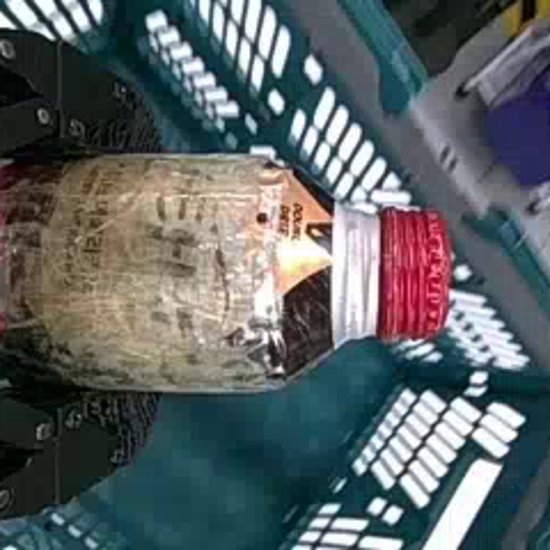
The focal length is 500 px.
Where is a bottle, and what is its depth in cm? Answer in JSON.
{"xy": [175, 273], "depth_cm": 12.6}
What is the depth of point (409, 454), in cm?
44.2
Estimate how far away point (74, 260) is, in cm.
12.8
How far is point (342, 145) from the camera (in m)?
0.34
